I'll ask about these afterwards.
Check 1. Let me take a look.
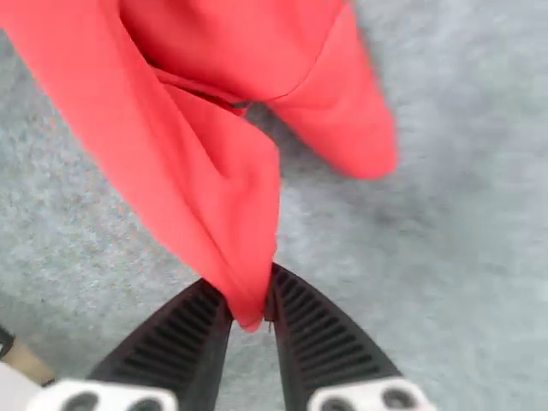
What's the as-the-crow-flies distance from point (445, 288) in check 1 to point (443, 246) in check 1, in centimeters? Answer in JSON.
{"estimate_cm": 3.6}
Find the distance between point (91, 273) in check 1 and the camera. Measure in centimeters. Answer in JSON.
{"estimate_cm": 24.4}
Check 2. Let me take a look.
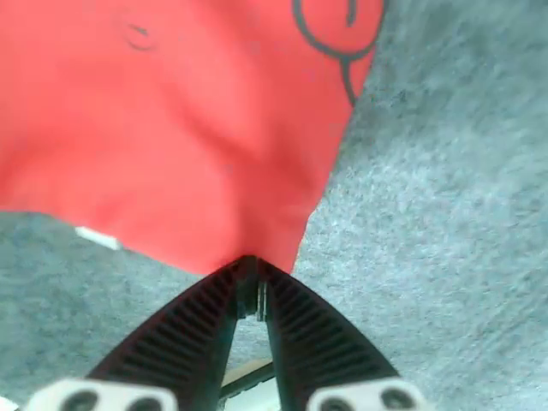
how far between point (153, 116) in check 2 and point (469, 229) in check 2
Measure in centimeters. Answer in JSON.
{"estimate_cm": 13.8}
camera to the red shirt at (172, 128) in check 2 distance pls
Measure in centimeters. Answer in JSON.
{"estimate_cm": 12.8}
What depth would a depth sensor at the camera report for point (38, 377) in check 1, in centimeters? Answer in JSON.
{"estimate_cm": 26.8}
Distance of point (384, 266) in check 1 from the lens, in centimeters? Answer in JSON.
{"estimate_cm": 27.0}
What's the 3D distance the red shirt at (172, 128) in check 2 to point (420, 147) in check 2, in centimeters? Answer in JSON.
{"estimate_cm": 9.1}
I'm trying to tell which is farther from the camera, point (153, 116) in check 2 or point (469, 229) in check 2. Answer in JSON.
{"estimate": "point (469, 229) in check 2"}
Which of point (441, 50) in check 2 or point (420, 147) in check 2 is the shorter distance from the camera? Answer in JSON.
{"estimate": "point (441, 50) in check 2"}
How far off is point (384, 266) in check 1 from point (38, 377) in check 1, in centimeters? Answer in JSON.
{"estimate_cm": 25.3}
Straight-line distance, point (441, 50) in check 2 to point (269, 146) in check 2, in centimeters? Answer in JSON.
{"estimate_cm": 6.4}
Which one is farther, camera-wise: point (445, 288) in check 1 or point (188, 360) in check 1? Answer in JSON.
{"estimate": "point (445, 288) in check 1"}
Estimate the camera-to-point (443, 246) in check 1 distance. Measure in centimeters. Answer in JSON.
{"estimate_cm": 27.0}
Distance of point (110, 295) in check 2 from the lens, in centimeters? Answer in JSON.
{"estimate_cm": 19.4}
